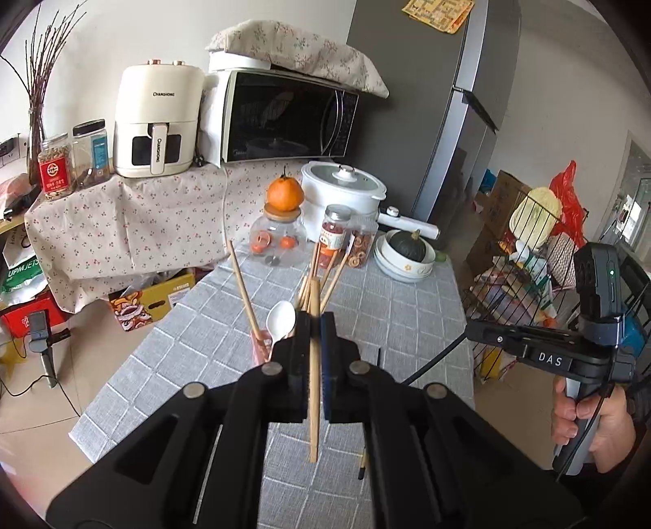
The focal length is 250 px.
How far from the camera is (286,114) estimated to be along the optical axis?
1.985 feet

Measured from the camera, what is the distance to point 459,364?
1.401ft

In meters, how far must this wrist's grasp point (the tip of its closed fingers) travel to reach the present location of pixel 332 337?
0.038

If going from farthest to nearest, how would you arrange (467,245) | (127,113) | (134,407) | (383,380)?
(467,245) > (127,113) > (134,407) > (383,380)

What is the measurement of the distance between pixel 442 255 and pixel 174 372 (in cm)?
69.1

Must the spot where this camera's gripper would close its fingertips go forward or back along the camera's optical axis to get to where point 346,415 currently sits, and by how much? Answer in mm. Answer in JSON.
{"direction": "back", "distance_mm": 64}

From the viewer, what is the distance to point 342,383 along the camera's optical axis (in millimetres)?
73

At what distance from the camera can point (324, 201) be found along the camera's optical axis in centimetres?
58.8

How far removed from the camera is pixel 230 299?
0.462m

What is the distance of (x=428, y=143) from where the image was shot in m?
0.756

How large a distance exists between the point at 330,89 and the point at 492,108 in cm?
79.8

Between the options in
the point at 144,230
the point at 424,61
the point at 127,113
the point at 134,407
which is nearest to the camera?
the point at 134,407

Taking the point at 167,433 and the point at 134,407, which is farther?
the point at 134,407

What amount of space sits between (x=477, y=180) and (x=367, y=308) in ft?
3.953

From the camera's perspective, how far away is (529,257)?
488mm

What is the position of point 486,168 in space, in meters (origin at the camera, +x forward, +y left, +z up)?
(1.183, -1.037, 0.532)

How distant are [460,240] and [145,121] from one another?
186.5cm

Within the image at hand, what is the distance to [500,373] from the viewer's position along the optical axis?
0.566 m

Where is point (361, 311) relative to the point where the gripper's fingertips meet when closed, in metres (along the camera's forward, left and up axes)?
(0.379, -0.100, -0.081)

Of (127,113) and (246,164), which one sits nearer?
(127,113)

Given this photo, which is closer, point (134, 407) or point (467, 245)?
point (134, 407)

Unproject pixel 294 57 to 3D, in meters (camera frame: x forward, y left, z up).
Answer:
(0.477, 0.050, 0.496)

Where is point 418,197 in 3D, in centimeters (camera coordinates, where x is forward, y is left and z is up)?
(85.7, -38.5, 22.0)

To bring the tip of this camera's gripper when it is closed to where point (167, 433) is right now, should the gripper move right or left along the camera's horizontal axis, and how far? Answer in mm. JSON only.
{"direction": "left", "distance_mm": 40}

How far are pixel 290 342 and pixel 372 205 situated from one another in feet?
1.841

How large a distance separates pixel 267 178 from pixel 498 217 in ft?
3.548

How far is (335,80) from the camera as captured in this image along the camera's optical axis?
0.603m
